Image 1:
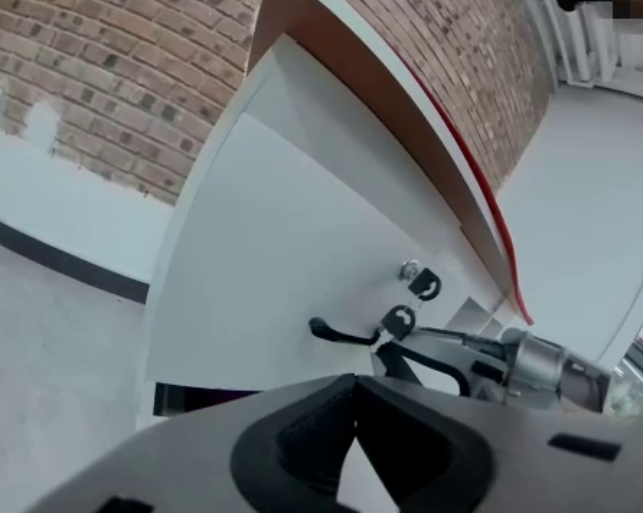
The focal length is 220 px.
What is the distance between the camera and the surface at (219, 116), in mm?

576 mm

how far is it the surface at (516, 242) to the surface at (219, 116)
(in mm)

1581 mm

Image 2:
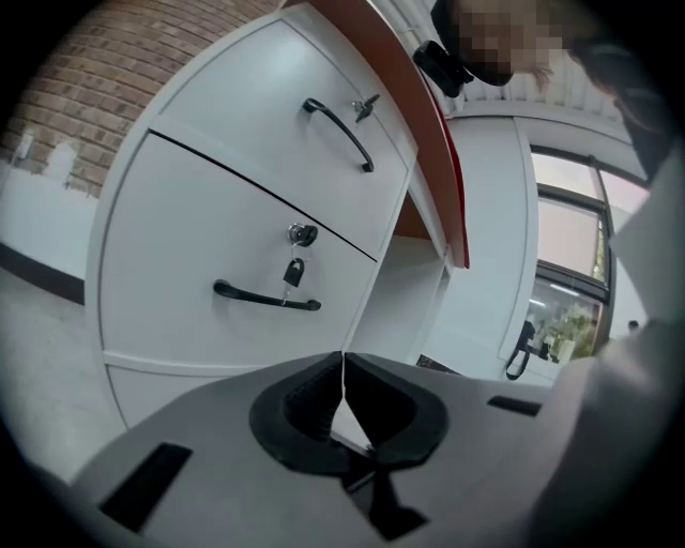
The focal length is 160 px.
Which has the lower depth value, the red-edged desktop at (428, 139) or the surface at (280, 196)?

the surface at (280, 196)

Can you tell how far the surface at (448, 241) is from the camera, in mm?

624 mm

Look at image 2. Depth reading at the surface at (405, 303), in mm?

710 mm

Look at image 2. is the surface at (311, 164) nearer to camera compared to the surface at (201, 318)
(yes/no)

no

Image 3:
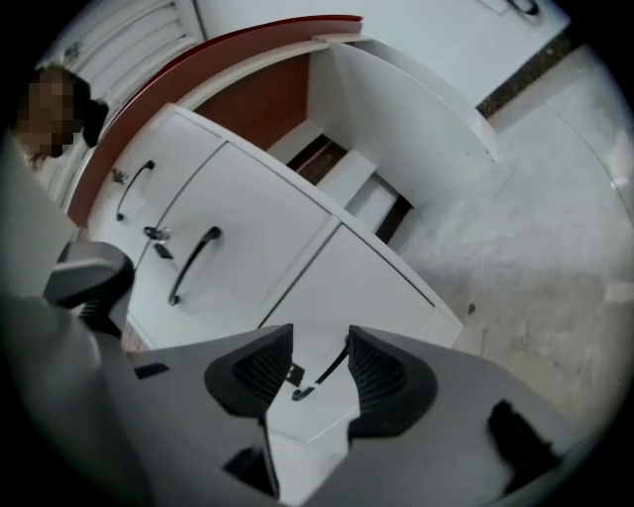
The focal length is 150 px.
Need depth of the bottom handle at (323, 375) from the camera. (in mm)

157 mm

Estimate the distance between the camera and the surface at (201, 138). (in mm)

151 mm

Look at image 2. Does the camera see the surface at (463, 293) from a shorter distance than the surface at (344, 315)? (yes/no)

no

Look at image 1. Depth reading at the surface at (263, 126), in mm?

162 mm

